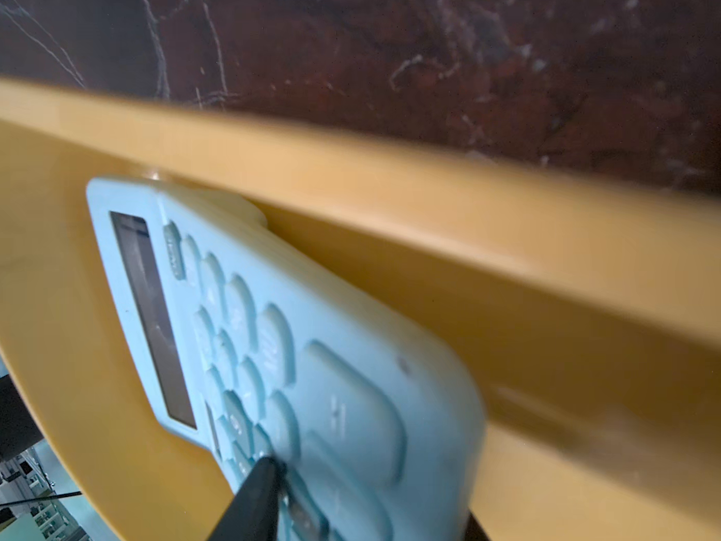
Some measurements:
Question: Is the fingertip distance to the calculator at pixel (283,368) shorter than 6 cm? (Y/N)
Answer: Y

